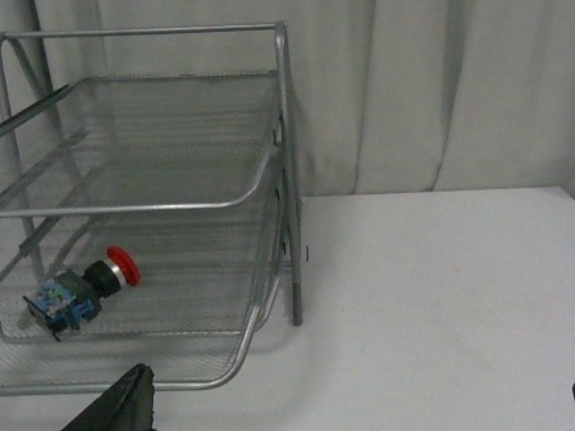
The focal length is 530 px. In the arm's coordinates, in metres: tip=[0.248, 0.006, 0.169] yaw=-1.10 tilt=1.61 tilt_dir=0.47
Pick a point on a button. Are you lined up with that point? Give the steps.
Button: at (83, 291)
Spot straight below the gripper: below the picture
Offset right in the picture ~ -0.170 m
Offset up in the picture ~ 0.238 m
Picture right, in the arm's axes = (cos(yaw), sin(yaw)) = (cos(-1.10), sin(-1.10)) = (0.454, -0.891)
Picture up, in the arm's axes = (-sin(yaw), cos(yaw)) = (0.891, 0.454)
Move = offset right * picture right + offset up * picture up = -0.170 * (0.454, -0.891) + 0.238 * (0.891, 0.454) = (0.135, 0.260) m
New position = tip + move = (0.248, 0.006) + (0.135, 0.260) = (0.383, 0.266) m
Length of the move = sqrt(0.135**2 + 0.260**2) = 0.293 m
Lined up (within 0.02 m)? 0.293 >= 0.02, so no
